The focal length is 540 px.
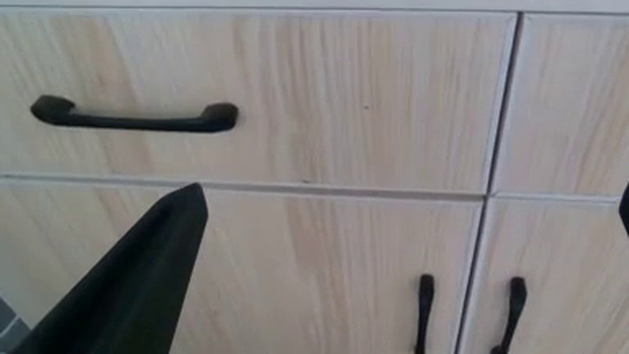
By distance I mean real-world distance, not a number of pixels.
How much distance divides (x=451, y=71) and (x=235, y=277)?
28.7 centimetres

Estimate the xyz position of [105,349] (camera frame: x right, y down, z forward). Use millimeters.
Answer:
(-30, 25, 79)

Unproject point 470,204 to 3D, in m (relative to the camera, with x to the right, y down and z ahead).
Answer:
(0.114, 0.020, 0.384)

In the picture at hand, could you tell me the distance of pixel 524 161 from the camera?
13.69 inches

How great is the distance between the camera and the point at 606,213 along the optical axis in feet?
1.21

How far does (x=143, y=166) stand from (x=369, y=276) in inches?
8.03

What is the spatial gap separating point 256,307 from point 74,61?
0.29 meters

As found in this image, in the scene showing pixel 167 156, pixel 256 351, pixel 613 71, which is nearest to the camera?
pixel 613 71

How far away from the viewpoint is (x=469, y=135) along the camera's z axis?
337mm

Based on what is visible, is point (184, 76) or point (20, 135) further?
point (20, 135)

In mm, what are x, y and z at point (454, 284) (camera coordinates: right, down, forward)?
(122, 94, 454)

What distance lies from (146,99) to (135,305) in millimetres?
279

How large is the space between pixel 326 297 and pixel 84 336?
42.7cm

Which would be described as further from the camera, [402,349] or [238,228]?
[402,349]

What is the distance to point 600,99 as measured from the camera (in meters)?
0.30

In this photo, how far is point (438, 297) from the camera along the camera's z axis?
1.534 ft

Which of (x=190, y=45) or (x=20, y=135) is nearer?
(x=190, y=45)

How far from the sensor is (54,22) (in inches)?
12.45

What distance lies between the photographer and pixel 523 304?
0.43 metres

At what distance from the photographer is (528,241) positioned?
0.40 m

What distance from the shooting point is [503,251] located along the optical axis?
0.41 metres

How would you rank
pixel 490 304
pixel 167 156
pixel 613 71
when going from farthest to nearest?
pixel 490 304 > pixel 167 156 > pixel 613 71

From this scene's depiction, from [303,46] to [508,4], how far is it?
0.364 feet
